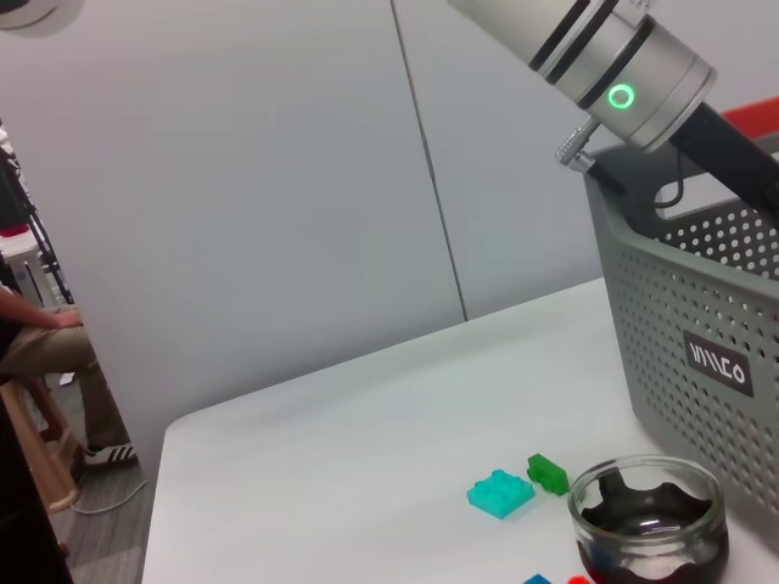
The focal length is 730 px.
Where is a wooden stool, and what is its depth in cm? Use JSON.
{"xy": [50, 465], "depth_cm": 247.9}
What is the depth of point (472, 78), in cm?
81.8
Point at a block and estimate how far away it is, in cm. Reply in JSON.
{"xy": [499, 495], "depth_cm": 48.7}
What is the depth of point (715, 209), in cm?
55.6
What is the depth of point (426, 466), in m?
0.567
